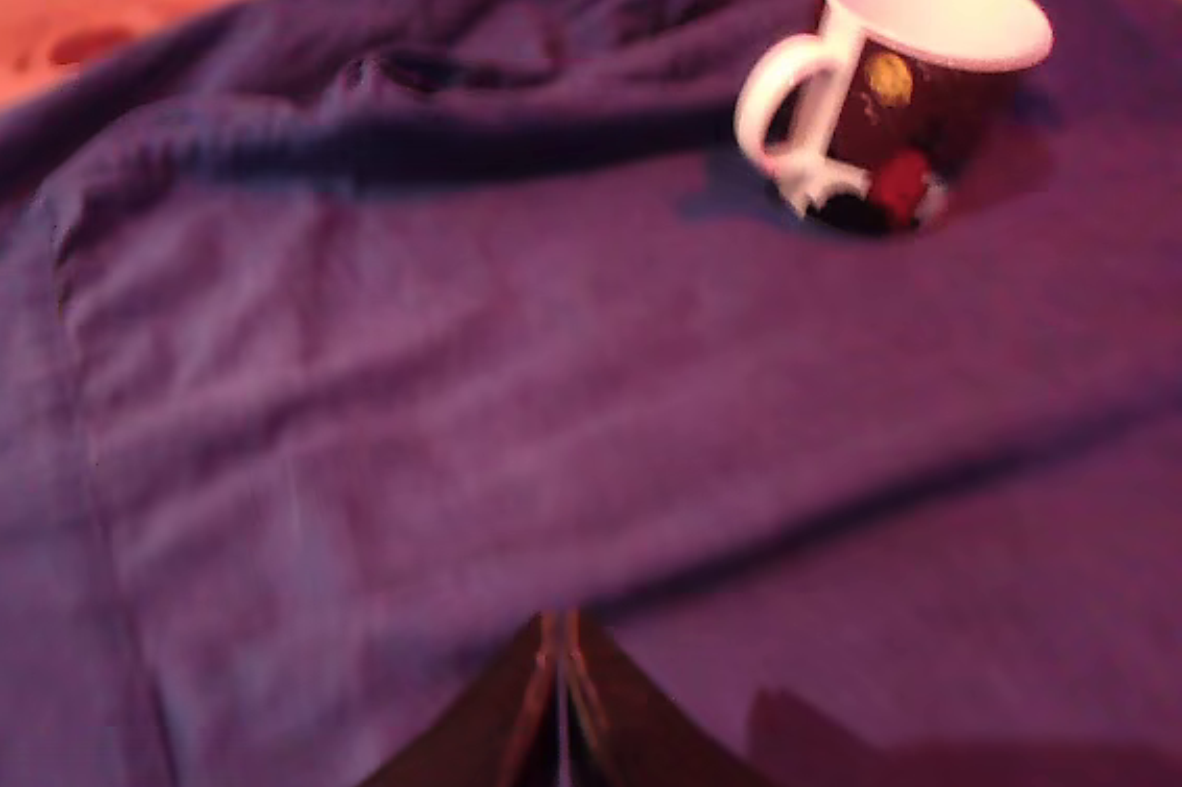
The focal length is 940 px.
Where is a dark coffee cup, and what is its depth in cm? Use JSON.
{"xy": [919, 51], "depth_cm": 31.3}
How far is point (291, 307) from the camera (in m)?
0.305
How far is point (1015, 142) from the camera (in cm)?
42.7
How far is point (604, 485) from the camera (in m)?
0.271
